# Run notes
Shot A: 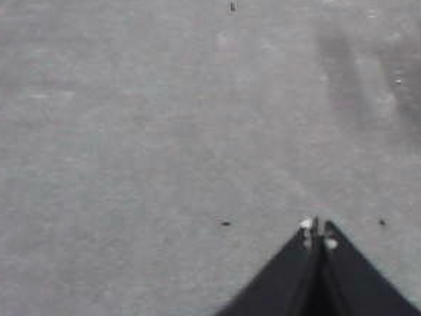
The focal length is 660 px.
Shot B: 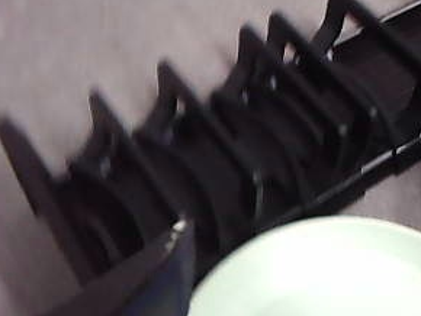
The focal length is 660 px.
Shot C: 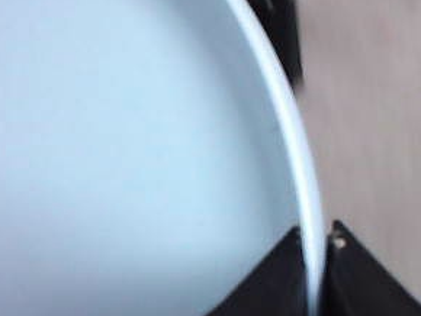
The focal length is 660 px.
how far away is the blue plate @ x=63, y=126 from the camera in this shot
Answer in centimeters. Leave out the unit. 18.3
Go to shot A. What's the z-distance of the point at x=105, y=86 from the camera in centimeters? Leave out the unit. 43.4
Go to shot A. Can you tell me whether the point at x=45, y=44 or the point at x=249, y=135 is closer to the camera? point at x=249, y=135
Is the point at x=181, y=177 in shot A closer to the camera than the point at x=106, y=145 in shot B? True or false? true
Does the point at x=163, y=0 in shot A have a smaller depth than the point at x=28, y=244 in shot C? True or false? false
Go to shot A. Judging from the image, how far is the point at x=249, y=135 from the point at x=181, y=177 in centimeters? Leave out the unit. 5.0
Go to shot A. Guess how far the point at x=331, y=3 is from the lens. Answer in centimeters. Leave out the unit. 51.8
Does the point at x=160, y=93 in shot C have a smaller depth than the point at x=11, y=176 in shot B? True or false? true
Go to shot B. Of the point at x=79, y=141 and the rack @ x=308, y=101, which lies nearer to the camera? rack @ x=308, y=101
